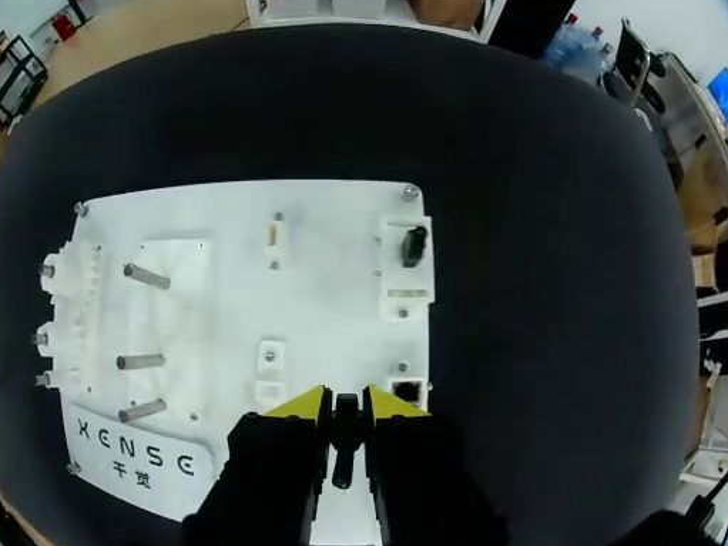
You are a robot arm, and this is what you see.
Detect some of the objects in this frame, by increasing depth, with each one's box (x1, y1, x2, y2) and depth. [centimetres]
1. metal peg: [115, 354, 165, 371], 11.8 cm
2. metal peg: [123, 264, 171, 289], 13.1 cm
3. metal peg: [118, 399, 167, 423], 14.6 cm
4. white assembly board: [38, 181, 435, 546], 16.6 cm

